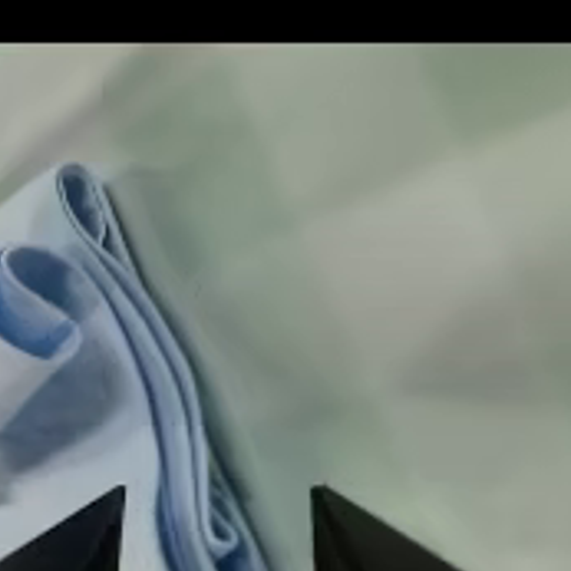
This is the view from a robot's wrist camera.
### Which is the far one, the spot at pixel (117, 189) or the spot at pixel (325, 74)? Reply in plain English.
The spot at pixel (117, 189) lies farther out.

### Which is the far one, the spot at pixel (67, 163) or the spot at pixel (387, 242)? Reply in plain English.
The spot at pixel (67, 163) lies farther out.

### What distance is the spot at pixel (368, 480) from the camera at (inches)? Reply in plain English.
Somewhere near 7.4 inches.

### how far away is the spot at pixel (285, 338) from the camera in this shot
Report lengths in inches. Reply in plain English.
That's 7.5 inches.

